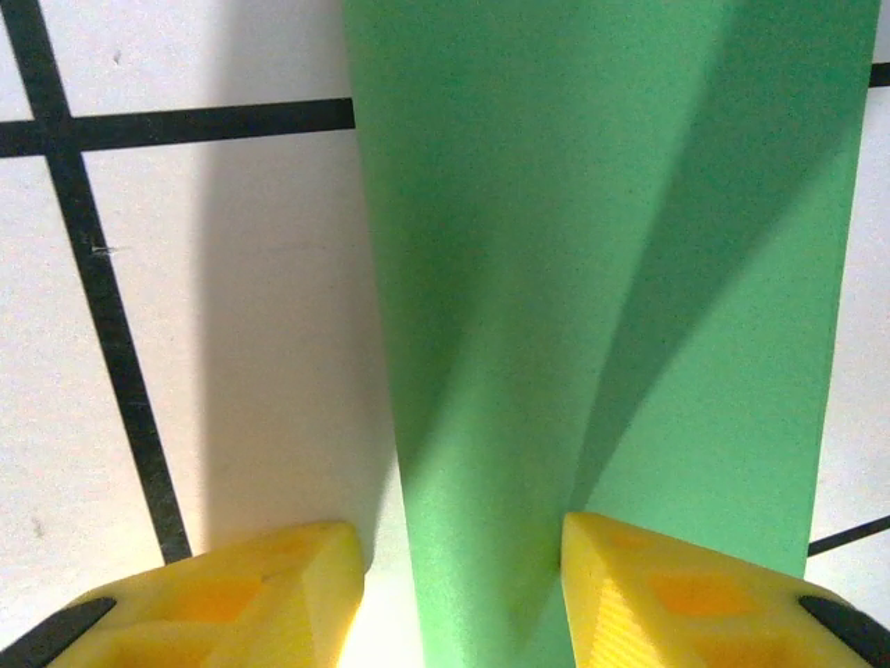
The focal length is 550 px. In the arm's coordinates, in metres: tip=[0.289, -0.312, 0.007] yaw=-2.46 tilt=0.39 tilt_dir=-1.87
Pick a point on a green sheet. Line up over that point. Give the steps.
Green sheet: at (609, 184)
Going straight down, the gripper lands at: (450, 537)
Gap right in the picture ≈ 0.024 m
Gap up in the picture ≈ 0.059 m
Picture right, in the arm's axes = (cos(yaw), sin(yaw)) = (cos(-2.46), sin(-2.46)) = (-0.777, -0.630)
Picture up, in the arm's axes = (-sin(yaw), cos(yaw)) = (0.630, -0.777)
Move = gap right × picture right + gap up × picture up = 0.024 × (-0.777, -0.630) + 0.059 × (0.630, -0.777) = (0.019, -0.061) m
Goal = tip + move = (0.289, -0.312) + (0.019, -0.061) = (0.308, -0.373) m
Length of the move = √(0.019² + (-0.061)²) = 0.064 m
Already lined up (within 0.02 m)? 0.064 ≥ 0.02, so no
